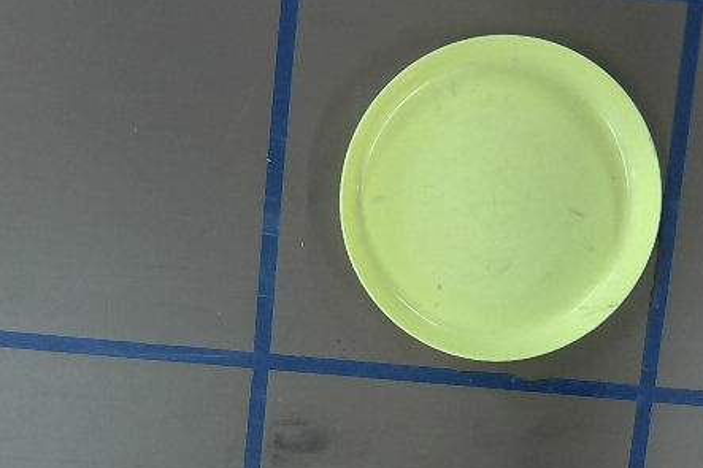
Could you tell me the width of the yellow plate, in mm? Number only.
185
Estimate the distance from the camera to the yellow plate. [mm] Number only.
434
